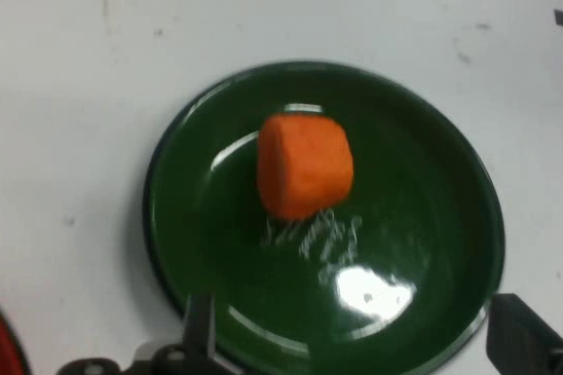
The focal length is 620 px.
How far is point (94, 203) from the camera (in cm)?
39.3
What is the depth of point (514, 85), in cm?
47.4
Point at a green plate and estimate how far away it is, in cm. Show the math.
Pixel: (352, 299)
Opposite edges: (151, 162), (496, 290)
Apparent size = √((496 - 151)² + (290 - 162)²) = 368 px
Physical size ≈ 22.1 cm
Depth = focal length · physical size / apparent size = 620 · 22.1 / 368 = 37.2 cm
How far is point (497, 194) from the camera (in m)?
0.43
